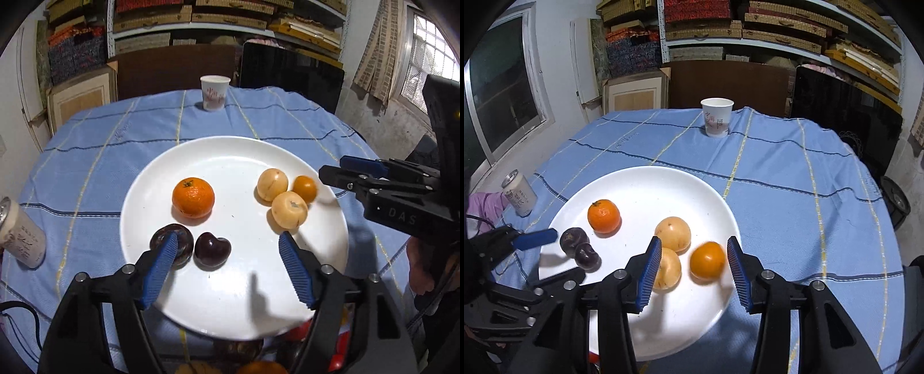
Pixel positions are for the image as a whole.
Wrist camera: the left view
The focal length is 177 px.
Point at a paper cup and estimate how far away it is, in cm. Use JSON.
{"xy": [214, 91], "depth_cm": 36.6}
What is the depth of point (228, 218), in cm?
20.2
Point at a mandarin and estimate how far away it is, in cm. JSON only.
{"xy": [193, 197], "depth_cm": 17.3}
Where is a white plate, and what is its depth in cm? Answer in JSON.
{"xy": [230, 149], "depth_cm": 26.1}
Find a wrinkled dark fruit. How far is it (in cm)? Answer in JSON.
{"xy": [184, 239], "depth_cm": 15.4}
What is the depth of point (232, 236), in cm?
18.7
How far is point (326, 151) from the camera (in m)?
0.344
